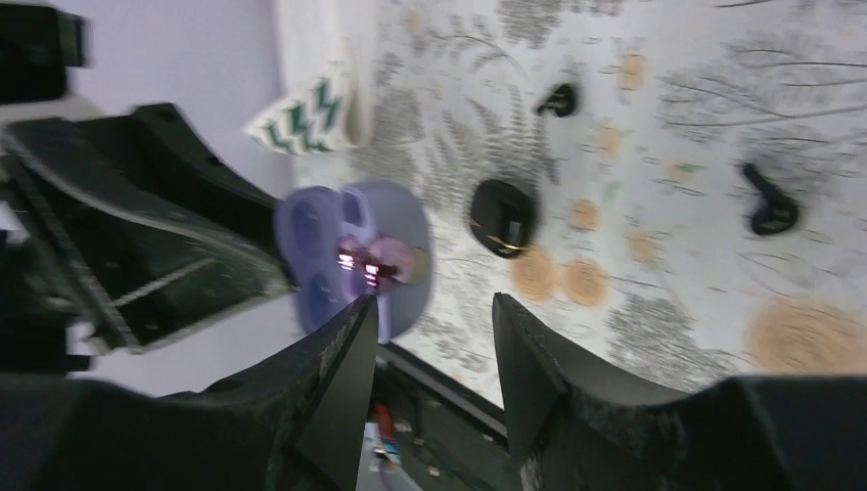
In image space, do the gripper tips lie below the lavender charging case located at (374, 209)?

Yes

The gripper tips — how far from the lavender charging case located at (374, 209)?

About 3.9cm

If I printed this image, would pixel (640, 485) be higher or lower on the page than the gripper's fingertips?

Lower

